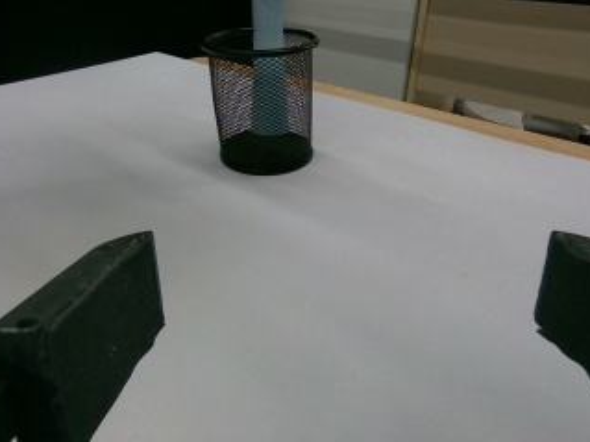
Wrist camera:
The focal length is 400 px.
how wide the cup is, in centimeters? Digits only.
7.6

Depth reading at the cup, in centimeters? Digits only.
29.9

